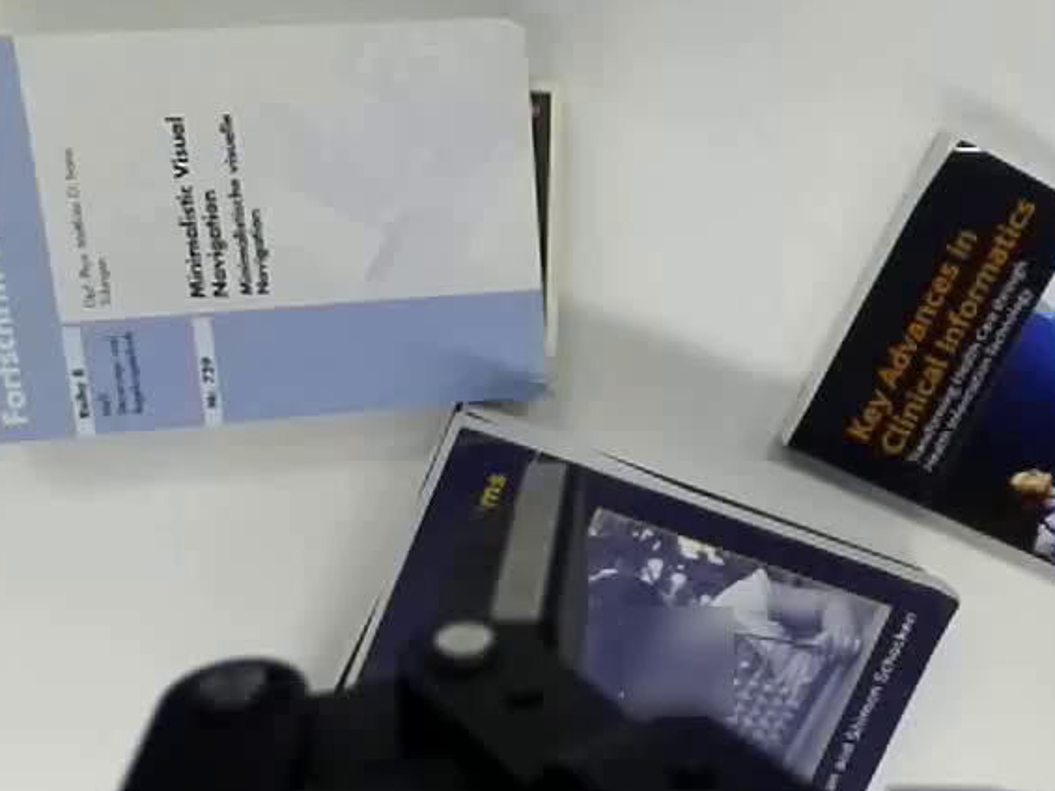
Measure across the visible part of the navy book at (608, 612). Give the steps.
True size ~ 22.6 cm
Opposite edges: (413, 540), (897, 721)
Size in pixels = sqrt((897 - 413)**2 + (721 - 540)**2) = 517 px
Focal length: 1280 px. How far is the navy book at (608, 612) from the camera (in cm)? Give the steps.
Distance = focal length * true size / size in pixels = 1280 * 22.6 / 517 = 56.0 cm
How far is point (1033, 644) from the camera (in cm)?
62.6
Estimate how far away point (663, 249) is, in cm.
54.1
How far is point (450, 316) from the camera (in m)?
0.503
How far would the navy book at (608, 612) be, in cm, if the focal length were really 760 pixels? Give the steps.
Distance = focal length * true size / size in pixels = 760 * 22.6 / 517 = 33.2 cm
